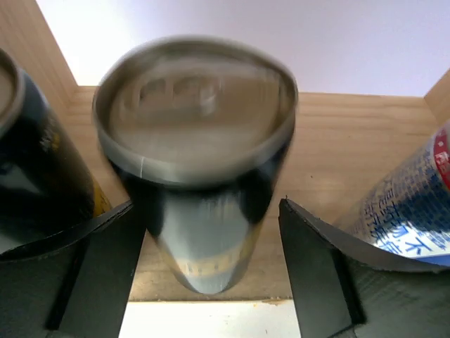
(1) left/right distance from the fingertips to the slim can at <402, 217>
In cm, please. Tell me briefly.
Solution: Estimate: 7.9 cm right.
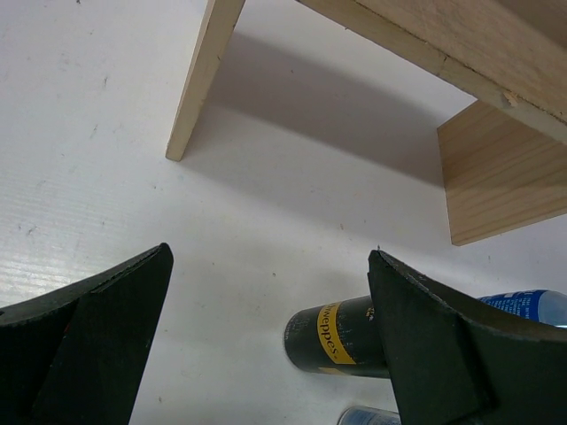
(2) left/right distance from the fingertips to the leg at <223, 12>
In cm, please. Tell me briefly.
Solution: Estimate: 2.8 cm left.
